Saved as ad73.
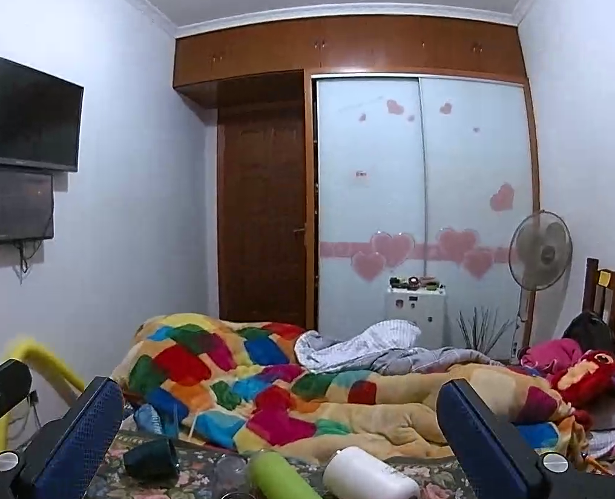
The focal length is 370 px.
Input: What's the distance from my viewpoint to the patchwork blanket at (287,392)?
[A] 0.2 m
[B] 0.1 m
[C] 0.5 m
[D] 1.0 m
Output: [D] 1.0 m
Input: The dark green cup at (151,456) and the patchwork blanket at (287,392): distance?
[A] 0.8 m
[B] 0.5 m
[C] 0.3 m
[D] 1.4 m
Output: [B] 0.5 m
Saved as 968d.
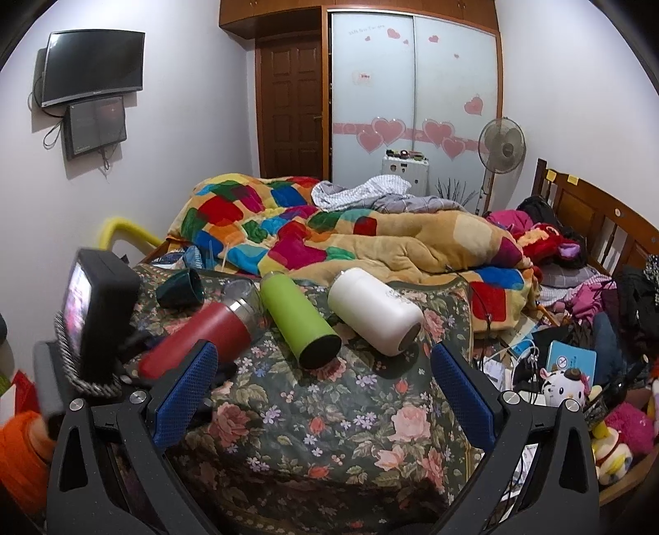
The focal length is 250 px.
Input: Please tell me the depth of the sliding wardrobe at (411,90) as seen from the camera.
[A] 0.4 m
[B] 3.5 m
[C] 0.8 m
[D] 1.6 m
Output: [D] 1.6 m
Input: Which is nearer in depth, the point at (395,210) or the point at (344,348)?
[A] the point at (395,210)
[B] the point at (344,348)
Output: [B] the point at (344,348)
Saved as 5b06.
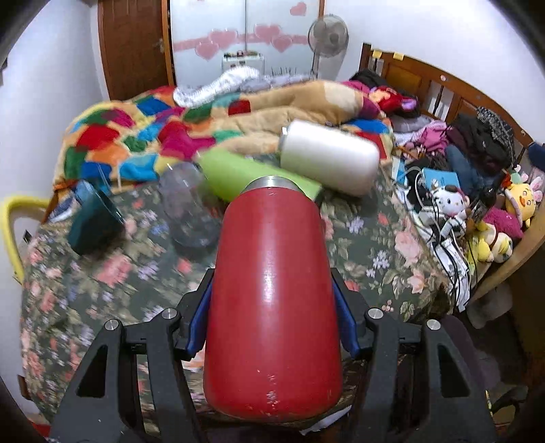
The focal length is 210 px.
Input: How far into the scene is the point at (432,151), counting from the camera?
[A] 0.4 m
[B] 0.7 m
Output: [B] 0.7 m
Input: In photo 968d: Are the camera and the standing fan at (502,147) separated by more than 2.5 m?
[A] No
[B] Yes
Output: [A] No
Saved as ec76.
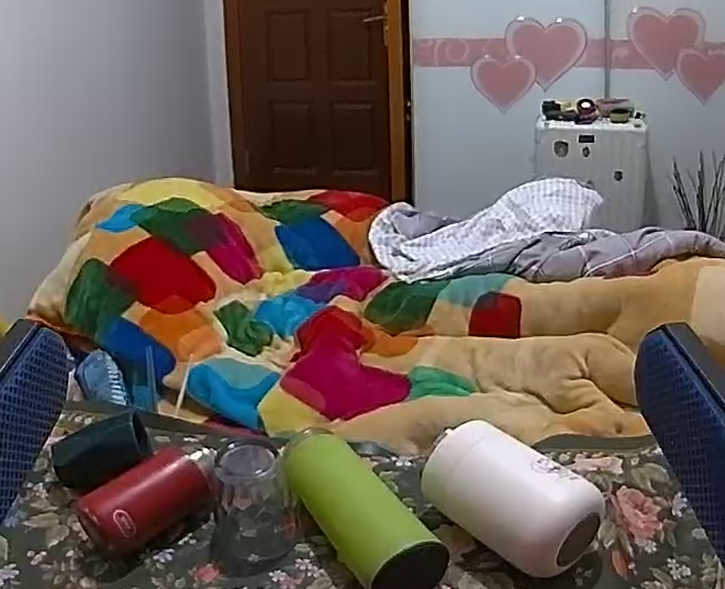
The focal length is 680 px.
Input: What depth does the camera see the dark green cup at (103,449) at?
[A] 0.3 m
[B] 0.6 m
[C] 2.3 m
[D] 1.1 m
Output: [B] 0.6 m
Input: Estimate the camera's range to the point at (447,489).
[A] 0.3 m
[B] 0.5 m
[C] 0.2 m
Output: [B] 0.5 m
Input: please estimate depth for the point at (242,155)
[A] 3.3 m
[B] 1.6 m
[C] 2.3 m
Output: [A] 3.3 m
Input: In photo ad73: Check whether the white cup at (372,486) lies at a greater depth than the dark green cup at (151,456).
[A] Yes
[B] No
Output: [B] No
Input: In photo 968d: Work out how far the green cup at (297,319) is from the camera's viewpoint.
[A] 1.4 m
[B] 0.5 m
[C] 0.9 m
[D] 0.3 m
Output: [D] 0.3 m
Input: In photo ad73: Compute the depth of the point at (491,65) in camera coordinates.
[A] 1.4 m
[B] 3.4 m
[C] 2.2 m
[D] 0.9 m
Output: [C] 2.2 m
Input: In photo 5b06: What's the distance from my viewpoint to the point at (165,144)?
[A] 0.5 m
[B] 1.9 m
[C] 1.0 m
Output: [A] 0.5 m
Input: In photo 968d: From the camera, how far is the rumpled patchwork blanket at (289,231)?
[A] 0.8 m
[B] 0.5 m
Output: [A] 0.8 m
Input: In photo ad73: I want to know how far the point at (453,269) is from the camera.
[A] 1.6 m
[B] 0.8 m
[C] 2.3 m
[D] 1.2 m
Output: [C] 2.3 m
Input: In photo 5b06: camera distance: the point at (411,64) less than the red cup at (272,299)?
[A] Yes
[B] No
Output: [B] No
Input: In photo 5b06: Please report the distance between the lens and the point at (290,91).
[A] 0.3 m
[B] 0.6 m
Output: [B] 0.6 m
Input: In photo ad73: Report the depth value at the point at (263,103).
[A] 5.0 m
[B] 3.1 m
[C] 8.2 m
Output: [B] 3.1 m
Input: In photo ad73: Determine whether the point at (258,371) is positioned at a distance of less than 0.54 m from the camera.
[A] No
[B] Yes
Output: [A] No
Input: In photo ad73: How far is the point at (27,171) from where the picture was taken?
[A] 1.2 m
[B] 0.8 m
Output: [A] 1.2 m
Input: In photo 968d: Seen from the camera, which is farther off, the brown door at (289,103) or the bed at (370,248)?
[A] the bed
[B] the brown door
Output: [B] the brown door
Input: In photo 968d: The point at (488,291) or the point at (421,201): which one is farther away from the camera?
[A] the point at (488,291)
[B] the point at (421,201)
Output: [B] the point at (421,201)
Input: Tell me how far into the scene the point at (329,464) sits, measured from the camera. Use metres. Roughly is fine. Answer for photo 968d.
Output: 0.2 m
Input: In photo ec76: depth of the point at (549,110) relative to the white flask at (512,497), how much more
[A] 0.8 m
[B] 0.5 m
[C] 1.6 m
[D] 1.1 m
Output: [C] 1.6 m
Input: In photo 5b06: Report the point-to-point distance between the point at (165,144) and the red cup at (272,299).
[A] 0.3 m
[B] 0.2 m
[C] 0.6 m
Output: [C] 0.6 m
